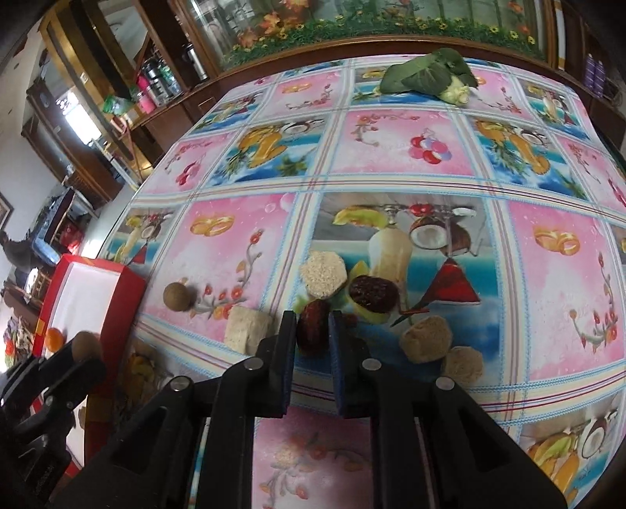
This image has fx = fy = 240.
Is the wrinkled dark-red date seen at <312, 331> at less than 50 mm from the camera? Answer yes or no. no
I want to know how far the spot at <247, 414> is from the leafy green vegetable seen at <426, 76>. 350 mm
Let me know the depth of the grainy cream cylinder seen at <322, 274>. 131 mm
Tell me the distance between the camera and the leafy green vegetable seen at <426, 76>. 210 mm
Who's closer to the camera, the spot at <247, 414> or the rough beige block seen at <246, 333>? the spot at <247, 414>
